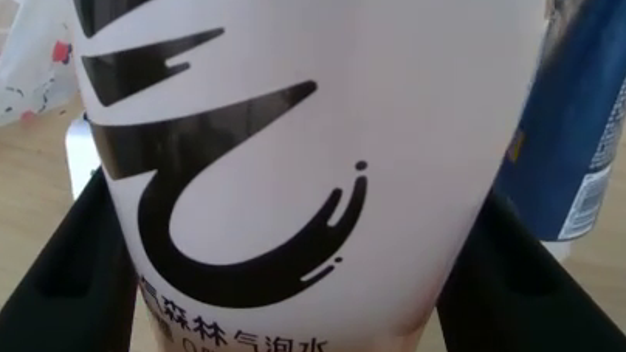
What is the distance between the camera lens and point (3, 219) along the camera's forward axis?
0.303 meters

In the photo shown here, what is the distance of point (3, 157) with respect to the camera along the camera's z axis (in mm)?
355

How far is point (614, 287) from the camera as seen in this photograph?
28.1 centimetres

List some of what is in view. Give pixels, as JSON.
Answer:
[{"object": "bottle", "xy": [292, 118]}]

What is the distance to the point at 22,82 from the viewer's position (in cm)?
36.0
